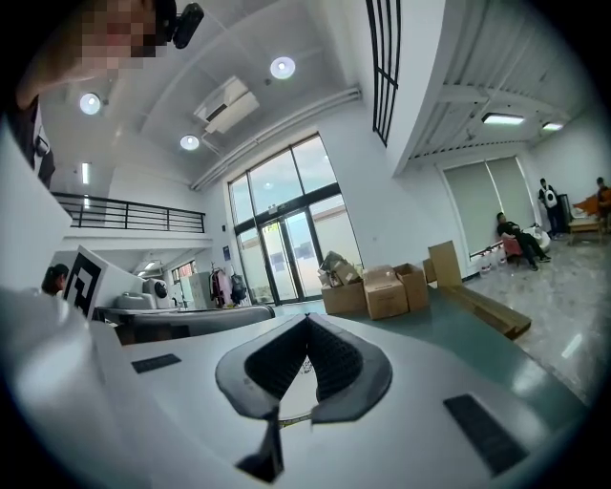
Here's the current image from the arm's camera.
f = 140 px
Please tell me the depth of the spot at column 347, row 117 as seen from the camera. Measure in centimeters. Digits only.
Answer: 296.5
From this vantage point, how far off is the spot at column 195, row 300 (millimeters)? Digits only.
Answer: 4162
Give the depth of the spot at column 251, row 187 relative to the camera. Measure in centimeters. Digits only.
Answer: 419.9
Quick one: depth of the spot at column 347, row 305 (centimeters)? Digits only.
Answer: 241.5
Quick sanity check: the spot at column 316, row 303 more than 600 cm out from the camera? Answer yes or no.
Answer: no
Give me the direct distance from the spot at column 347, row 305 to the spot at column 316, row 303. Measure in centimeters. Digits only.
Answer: 108.7
